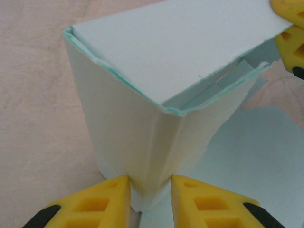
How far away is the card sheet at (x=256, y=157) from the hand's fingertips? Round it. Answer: 6 in, roughly.
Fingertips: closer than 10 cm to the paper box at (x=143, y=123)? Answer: Yes.
